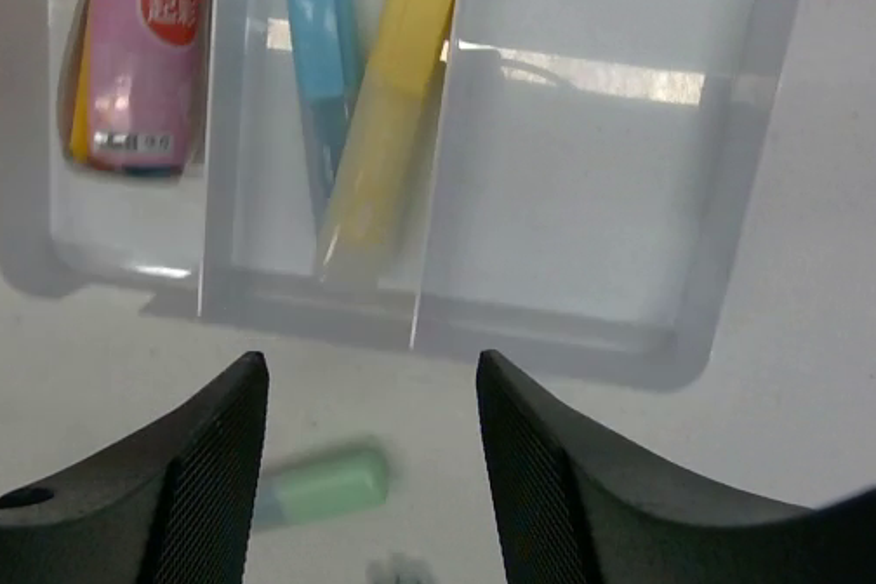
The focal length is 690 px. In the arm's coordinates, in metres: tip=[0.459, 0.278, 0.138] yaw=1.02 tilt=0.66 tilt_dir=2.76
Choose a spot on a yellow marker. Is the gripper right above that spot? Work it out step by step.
Yellow marker: pixel (367, 200)
Spot straight below the gripper: (417, 241)
Gap right in the image ≈ -0.019 m
Gap up in the image ≈ 0.017 m
Image right, in the arm's axes = (cos(yaw), sin(yaw)) = (cos(1.02), sin(1.02)) = (0.523, 0.852)
Image up, in the arm's axes = (-sin(yaw), cos(yaw)) = (-0.852, 0.523)
Move = gap right · image right + gap up · image up = -0.019 · (0.523, 0.852) + 0.017 · (-0.852, 0.523) = (-0.024, -0.007) m
Goal = tip + move = (0.459, 0.278) + (-0.024, -0.007) = (0.435, 0.271) m
Distance to move = √((-0.024)² + (-0.007)²) = 0.025 m
Lined up (within 0.02 m)? 0.025 ≥ 0.02, so no
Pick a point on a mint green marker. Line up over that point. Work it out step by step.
Mint green marker: pixel (336, 484)
Spot straight below the gripper: (417, 241)
Gap right in the image ≈ -0.033 m
Gap up in the image ≈ -0.103 m
Image right, in the arm's axes = (cos(yaw), sin(yaw)) = (cos(1.02), sin(1.02)) = (0.523, 0.852)
Image up, in the arm's axes = (-sin(yaw), cos(yaw)) = (-0.852, 0.523)
Move = gap right · image right + gap up · image up = -0.033 · (0.523, 0.852) + (-0.103) · (-0.852, 0.523) = (0.070, -0.082) m
Goal = tip + move = (0.459, 0.278) + (0.070, -0.082) = (0.529, 0.196) m
Distance to move = √(0.070² + (-0.082)²) = 0.108 m
Lined up before moving (within 0.02 m)? 0.108 ≥ 0.02, so no
